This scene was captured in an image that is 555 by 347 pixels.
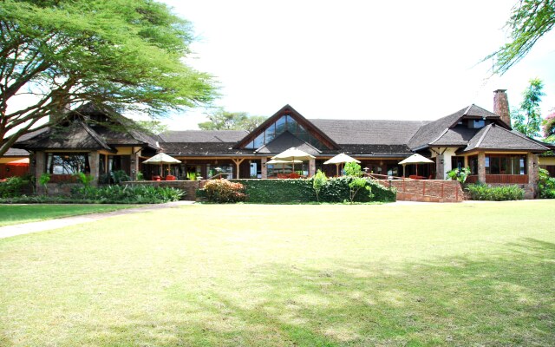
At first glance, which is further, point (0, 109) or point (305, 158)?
point (305, 158)

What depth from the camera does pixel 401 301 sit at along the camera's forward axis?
3549 mm

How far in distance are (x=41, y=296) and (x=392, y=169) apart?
97.7ft

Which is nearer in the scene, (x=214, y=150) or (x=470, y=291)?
(x=470, y=291)

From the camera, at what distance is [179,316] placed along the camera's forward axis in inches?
127

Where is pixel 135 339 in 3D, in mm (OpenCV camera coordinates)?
(-1041, 1220, 2775)

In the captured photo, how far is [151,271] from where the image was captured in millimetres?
4758

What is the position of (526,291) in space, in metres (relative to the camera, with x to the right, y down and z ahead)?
(2.52, 1.19, 3.82)

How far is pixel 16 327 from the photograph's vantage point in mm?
2994

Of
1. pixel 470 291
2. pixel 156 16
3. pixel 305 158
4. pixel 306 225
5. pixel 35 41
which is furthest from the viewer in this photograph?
pixel 305 158

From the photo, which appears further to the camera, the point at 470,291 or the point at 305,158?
the point at 305,158

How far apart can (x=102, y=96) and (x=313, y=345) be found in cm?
1764

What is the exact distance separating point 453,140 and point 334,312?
26971 millimetres

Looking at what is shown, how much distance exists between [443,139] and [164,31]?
2001 cm

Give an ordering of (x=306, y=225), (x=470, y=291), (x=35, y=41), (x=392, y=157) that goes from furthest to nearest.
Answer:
1. (x=392, y=157)
2. (x=35, y=41)
3. (x=306, y=225)
4. (x=470, y=291)

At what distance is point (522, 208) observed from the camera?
14922 mm

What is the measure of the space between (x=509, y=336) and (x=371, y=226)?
6369 millimetres

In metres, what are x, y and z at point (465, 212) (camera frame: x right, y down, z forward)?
(6.73, 1.38, 13.55)

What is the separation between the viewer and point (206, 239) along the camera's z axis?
7277 mm

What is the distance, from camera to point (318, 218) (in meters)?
11.4

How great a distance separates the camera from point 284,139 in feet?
96.2

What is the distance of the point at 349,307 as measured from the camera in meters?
3.40

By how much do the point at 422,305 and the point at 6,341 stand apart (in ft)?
11.0
